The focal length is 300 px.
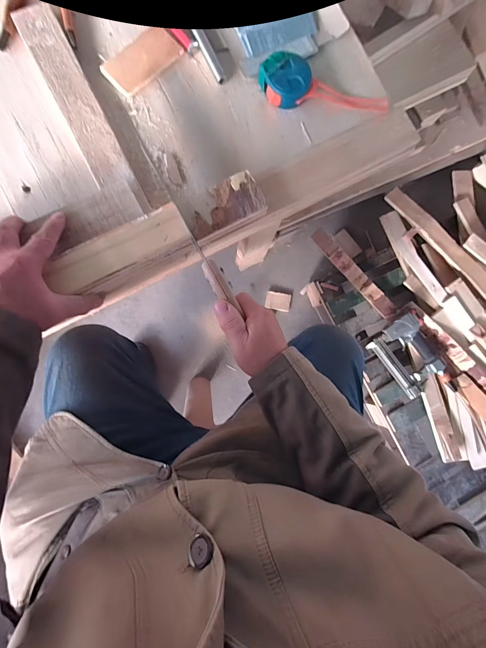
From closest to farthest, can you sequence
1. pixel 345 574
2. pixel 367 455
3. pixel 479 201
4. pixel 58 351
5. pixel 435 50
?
1. pixel 345 574
2. pixel 367 455
3. pixel 58 351
4. pixel 435 50
5. pixel 479 201

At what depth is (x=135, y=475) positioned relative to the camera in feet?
1.253

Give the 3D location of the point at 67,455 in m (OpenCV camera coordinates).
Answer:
(-0.250, 0.187, 0.429)

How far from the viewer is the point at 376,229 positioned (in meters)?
1.057

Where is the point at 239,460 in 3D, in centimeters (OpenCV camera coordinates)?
(-0.4, 18.1, 39.9)

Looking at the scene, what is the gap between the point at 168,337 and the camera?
99.2cm

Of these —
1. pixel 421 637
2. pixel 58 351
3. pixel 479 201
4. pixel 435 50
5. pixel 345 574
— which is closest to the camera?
pixel 421 637

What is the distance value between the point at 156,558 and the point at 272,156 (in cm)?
49.0

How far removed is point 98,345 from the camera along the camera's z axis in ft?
1.820

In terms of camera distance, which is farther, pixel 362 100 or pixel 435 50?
pixel 435 50

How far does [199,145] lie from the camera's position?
43.8 centimetres

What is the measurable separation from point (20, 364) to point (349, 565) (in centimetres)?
35.3

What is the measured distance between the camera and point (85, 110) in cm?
41.5

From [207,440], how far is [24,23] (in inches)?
25.01

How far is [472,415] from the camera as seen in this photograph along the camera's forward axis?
0.880m

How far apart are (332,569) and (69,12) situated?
0.733m

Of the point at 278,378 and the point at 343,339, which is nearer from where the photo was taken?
the point at 278,378

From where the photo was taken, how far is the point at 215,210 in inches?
15.48

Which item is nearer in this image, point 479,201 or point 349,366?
point 349,366

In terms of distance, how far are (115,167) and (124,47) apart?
0.632 feet

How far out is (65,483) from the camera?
400 mm

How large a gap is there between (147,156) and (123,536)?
45.2 centimetres

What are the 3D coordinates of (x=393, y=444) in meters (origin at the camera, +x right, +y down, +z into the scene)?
(0.466, 0.373, 0.935)
